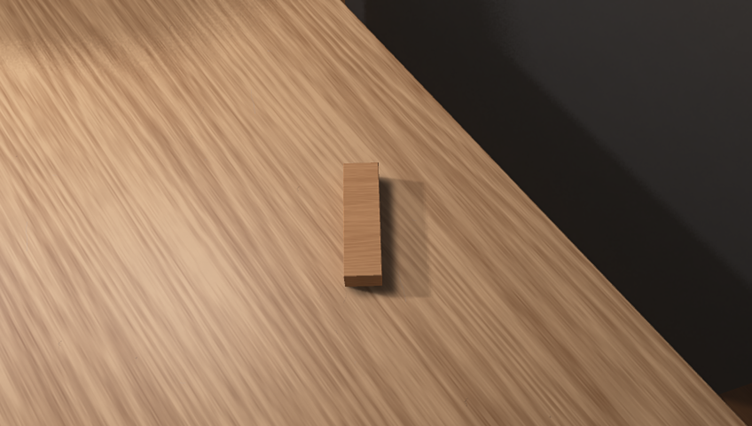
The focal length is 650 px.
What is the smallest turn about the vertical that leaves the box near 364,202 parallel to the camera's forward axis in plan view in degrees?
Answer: 1
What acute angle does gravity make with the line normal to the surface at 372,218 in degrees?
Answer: 0
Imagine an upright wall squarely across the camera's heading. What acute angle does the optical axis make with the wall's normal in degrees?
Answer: 65
